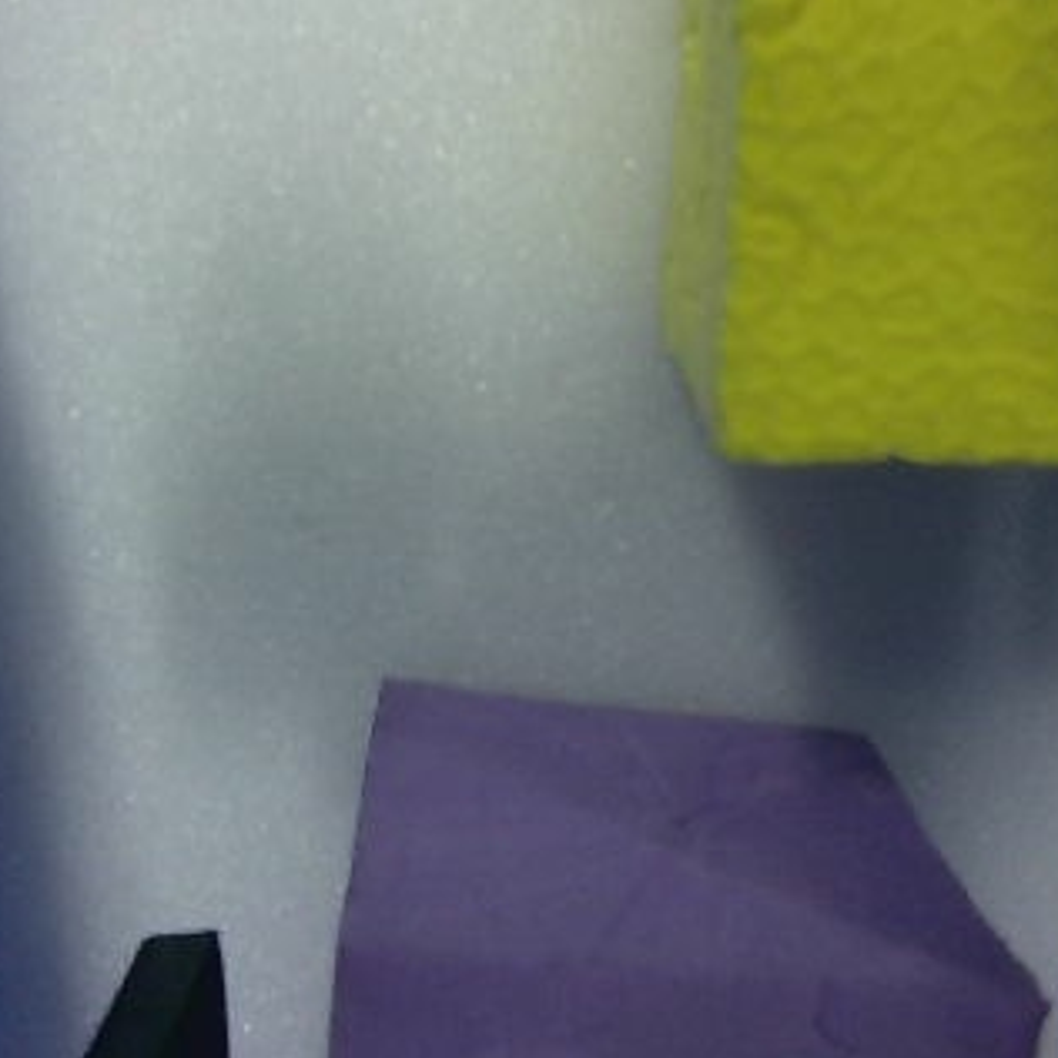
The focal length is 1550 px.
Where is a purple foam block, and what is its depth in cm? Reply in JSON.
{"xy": [671, 972], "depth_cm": 13.3}
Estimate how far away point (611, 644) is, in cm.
18.5
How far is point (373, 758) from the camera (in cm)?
16.9
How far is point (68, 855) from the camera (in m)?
0.191
